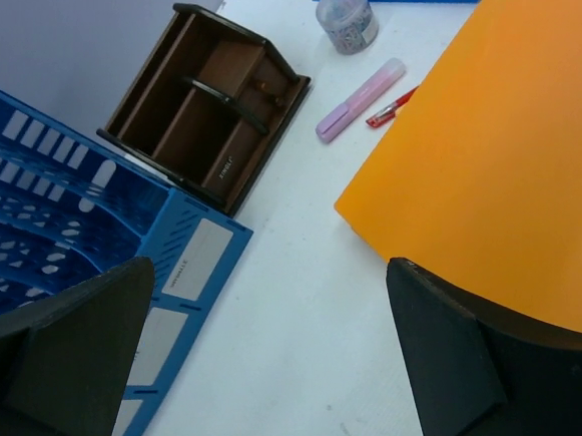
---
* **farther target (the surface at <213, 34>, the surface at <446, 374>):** the surface at <213, 34>
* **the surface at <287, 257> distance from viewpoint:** 42.3 cm
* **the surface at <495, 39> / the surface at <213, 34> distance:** 31.8 cm
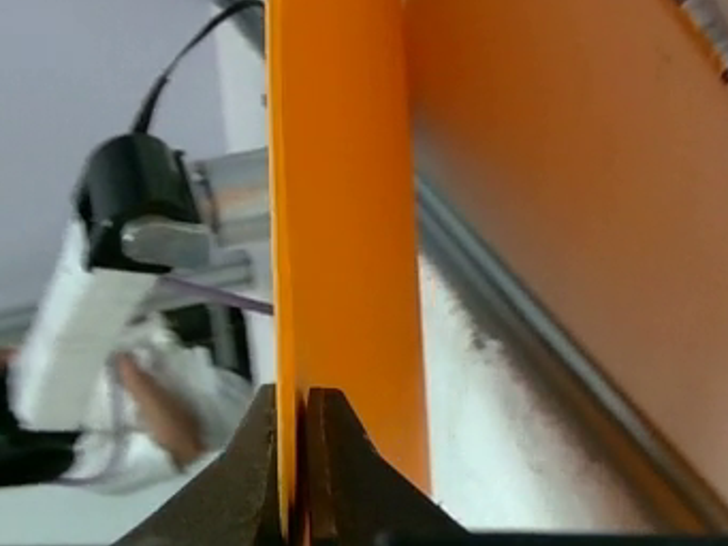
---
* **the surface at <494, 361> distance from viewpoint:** 38.3 cm
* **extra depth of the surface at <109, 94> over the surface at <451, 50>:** 44.4 cm
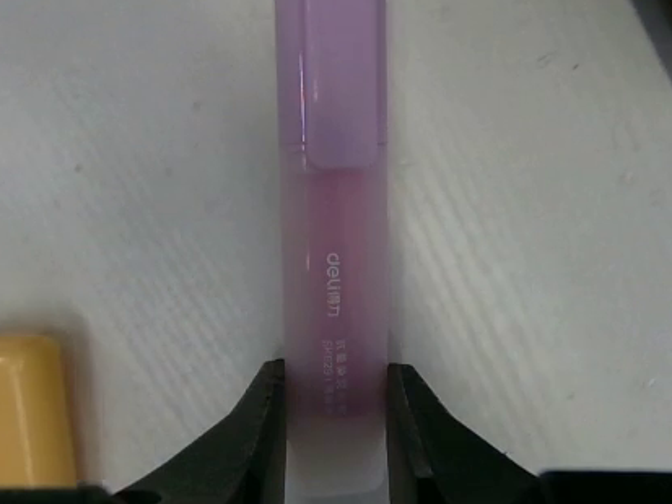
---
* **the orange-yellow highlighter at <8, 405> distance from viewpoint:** 13.8 cm
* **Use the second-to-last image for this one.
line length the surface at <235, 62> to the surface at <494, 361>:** 47.8 cm
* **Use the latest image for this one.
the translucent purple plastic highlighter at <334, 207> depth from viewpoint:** 13.2 cm
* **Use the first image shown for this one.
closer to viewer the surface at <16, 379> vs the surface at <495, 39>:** the surface at <16, 379>
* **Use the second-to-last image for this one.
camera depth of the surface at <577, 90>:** 27.8 cm
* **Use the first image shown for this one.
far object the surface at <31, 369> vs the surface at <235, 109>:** the surface at <235, 109>
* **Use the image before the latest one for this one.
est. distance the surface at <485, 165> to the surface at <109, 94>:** 55.6 cm
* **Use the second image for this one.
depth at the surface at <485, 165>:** 35.2 cm
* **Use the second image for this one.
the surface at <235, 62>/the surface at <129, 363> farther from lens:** the surface at <129, 363>
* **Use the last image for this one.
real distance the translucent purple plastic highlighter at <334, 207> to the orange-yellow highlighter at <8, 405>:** 8.3 cm
